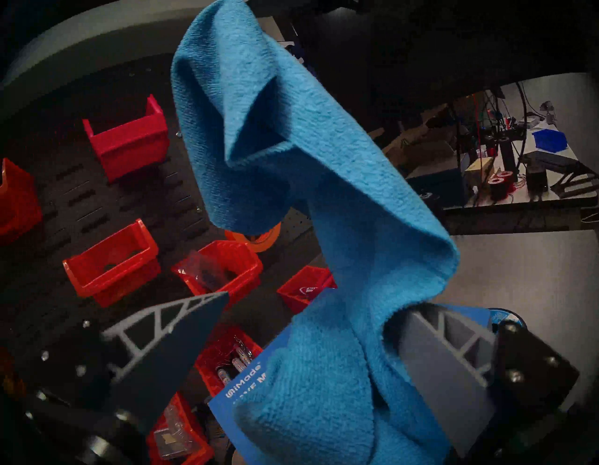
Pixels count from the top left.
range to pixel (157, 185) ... 39.9 cm
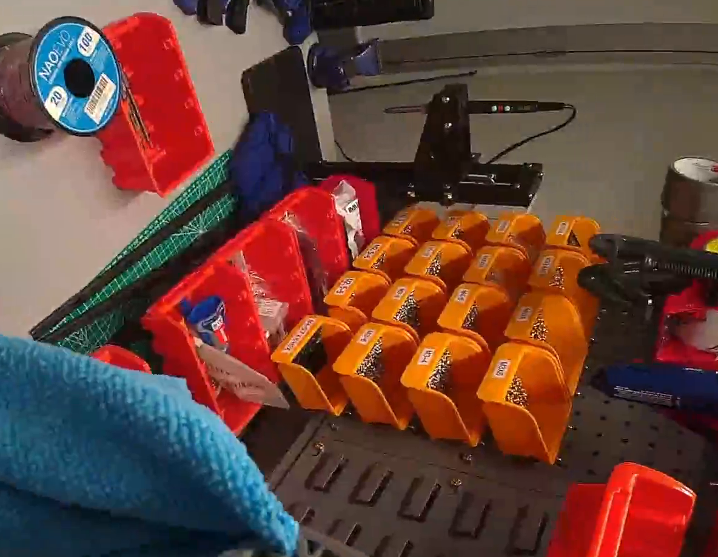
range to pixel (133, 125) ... 56.6 cm
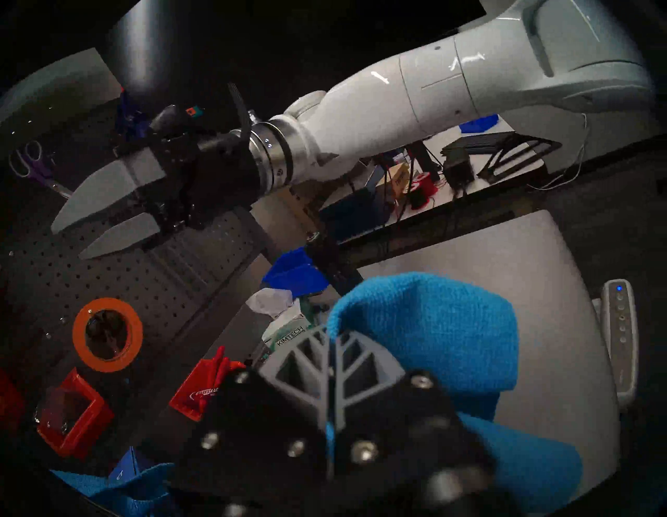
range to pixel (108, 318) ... 37.5 cm
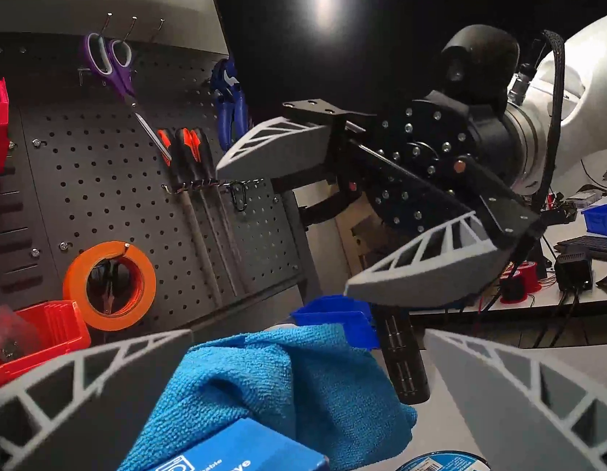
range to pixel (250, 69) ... 56.2 cm
